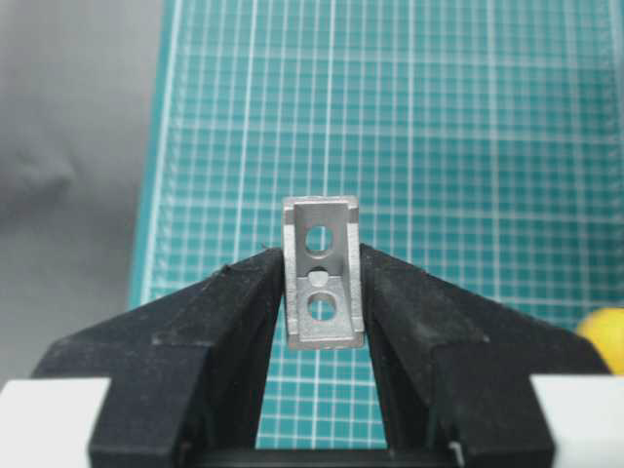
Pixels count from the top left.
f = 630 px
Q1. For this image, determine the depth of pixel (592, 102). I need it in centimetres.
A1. 37.3 cm.

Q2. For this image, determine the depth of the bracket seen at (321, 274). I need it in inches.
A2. 6.2 in.

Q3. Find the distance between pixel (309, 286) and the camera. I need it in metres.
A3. 0.158 m.

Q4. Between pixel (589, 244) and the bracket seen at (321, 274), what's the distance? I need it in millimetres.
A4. 250 mm.

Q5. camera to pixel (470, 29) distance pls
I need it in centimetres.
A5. 38.4 cm.

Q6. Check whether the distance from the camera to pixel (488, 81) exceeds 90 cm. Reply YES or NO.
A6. NO.

